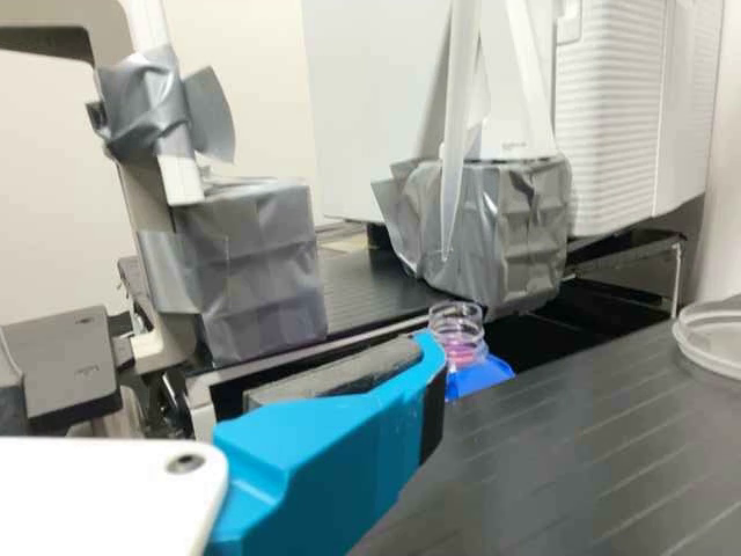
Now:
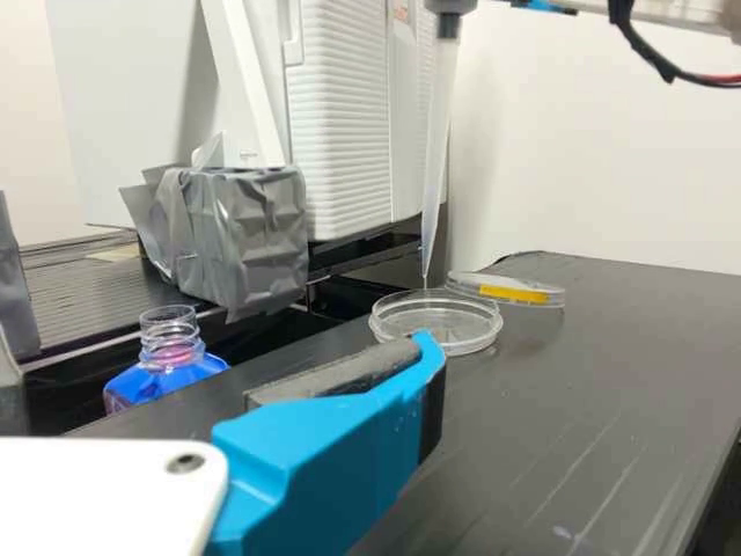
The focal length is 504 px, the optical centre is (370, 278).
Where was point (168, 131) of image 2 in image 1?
[413, 125]
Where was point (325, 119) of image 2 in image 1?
[599, 101]
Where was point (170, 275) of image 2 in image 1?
[415, 268]
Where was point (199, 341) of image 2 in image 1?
[483, 342]
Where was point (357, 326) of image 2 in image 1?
[650, 337]
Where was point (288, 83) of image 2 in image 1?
[558, 64]
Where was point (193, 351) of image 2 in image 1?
[477, 352]
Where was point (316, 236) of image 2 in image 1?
[575, 232]
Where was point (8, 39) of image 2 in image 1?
[248, 49]
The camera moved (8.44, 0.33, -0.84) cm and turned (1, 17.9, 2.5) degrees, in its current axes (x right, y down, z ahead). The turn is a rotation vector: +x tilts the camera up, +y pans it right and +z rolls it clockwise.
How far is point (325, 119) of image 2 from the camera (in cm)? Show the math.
In image 1: (599, 101)
Lens distortion: small
With the camera's turn undone = (599, 101) rotated by (-1, -17.9, -2.5) degrees = (420, 119)
Disparity in x = 420 - 325 = 95 px
Pixels from centre = 420 - 370 = 50 px
Depth = (focal length * move right - pixels from centre * move ahead) / disparity = (504 * 8.44 - 50 * (-0.84)) / 95 = (4253.76 - (-42)) / 95 = 4295.76 / 95 = 45.2 cm
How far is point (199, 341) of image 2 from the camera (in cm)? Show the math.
In image 1: (483, 342)
Lens distortion: small
With the camera's turn undone = (483, 342) rotated by (-1, -17.9, -2.5) degrees = (327, 348)
Disparity in x = 327 - 199 = 128 px
Pixels from centre = 327 - 370 = -43 px
Depth = (focal length * move right - pixels from centre * move ahead) / disparity = (504 * 8.44 - (-43) * (-0.84)) / 128 = (4253.76 - 36.12) / 128 = 4217.64 / 128 = 33.0 cm
